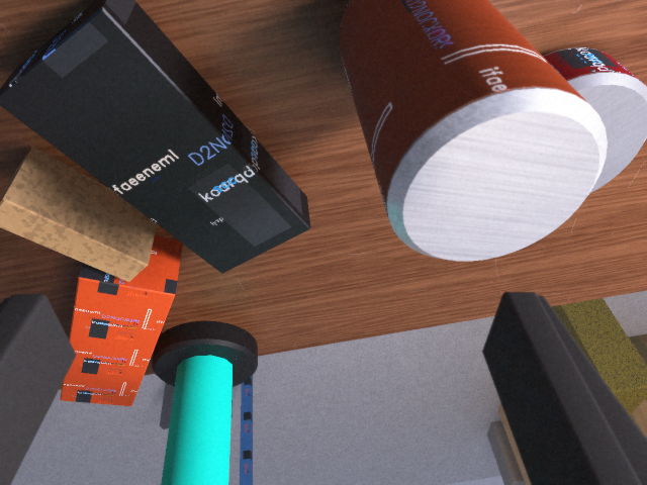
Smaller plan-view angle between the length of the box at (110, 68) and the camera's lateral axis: 59 degrees
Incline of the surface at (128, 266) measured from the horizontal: 0 degrees
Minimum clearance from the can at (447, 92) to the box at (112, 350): 156 millimeters
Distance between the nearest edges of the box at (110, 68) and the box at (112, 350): 22 millimeters
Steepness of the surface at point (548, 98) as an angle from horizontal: 45 degrees
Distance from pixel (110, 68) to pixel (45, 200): 85 millimeters
